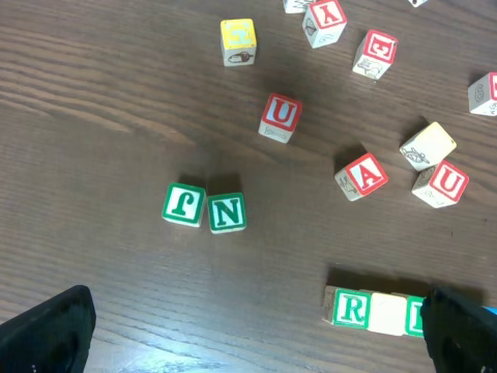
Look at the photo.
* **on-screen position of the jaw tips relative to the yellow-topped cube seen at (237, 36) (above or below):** Below
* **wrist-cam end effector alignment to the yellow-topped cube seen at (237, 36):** Left by 1.5 cm / up by 6.0 cm
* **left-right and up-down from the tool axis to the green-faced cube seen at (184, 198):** Left by 5.6 cm / down by 5.6 cm
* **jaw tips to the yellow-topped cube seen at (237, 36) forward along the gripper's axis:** 26.5 cm
